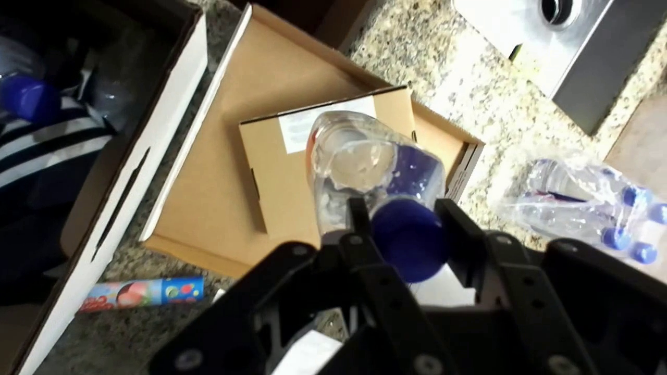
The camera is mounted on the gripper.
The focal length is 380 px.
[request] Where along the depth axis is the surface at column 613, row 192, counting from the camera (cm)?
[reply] 64.0
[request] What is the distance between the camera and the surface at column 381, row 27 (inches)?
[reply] 21.8
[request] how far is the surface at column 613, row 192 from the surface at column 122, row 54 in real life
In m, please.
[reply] 0.736
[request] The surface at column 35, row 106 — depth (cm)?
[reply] 26.1
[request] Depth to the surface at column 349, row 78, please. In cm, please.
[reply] 55.1
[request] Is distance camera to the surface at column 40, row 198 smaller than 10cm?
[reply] no
